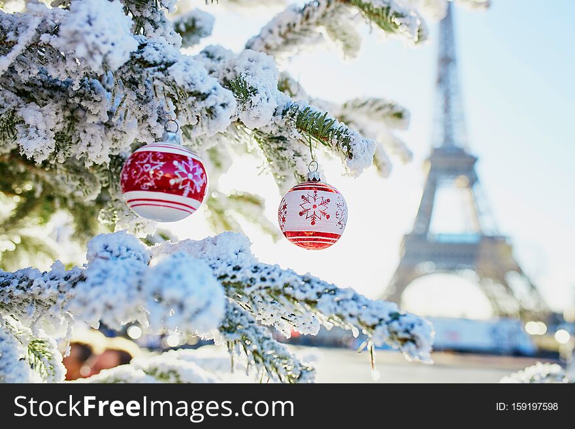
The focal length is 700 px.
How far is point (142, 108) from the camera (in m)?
0.67
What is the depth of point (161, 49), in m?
0.59
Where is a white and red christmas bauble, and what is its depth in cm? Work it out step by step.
Position in the image: (163, 181)
Edge pixels: (120, 177), (207, 186)
Size in pixels = sqrt((207 - 120)**2 + (186 - 177)**2) = 87 px
Real size ~ 8.0 cm
Distance from the camera = focal length * real size / size in pixels = 700 * 8.0 / 87 = 64.4 cm
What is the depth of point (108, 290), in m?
0.52
